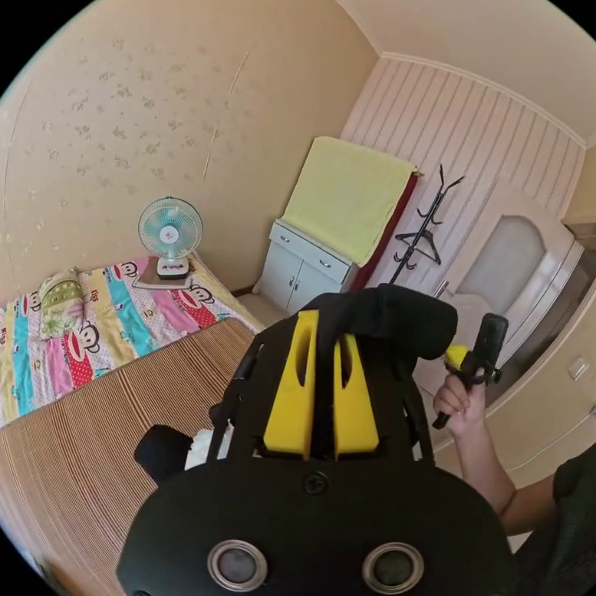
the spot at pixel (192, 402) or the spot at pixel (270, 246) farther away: The spot at pixel (270, 246).
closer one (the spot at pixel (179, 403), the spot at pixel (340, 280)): The spot at pixel (179, 403).
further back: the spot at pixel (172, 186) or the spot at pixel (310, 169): The spot at pixel (310, 169).
